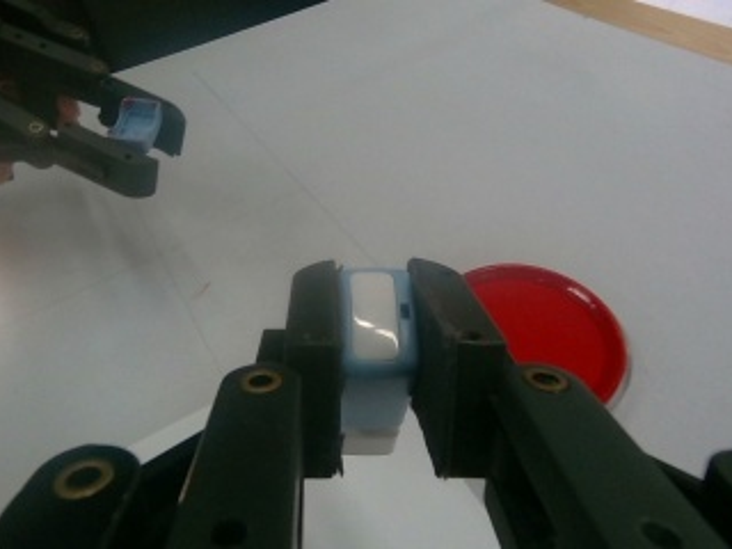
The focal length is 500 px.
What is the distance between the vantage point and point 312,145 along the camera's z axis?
0.327 m

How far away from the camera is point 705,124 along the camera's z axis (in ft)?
1.025

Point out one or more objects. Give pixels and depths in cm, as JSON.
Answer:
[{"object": "pale blue-and-white block", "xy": [376, 332], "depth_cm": 8.9}]

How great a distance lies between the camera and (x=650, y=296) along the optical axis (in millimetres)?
231

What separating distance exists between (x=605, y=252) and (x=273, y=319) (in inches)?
6.44

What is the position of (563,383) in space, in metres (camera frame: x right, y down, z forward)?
(0.027, 0.015, 0.072)

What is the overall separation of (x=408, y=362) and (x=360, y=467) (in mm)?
115

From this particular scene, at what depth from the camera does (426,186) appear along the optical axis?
0.292m

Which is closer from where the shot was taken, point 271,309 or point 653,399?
point 653,399

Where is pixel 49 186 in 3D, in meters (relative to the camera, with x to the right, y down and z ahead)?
(-0.213, -0.059, 0.317)

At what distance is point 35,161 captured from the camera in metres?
0.192

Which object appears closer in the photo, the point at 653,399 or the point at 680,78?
the point at 653,399

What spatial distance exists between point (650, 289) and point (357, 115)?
0.212 m

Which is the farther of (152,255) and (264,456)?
(152,255)

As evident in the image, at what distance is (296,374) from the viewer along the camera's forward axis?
71 millimetres

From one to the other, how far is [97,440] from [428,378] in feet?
0.574

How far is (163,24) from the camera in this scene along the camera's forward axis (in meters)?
1.027

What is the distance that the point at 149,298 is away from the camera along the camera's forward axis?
24.7 cm
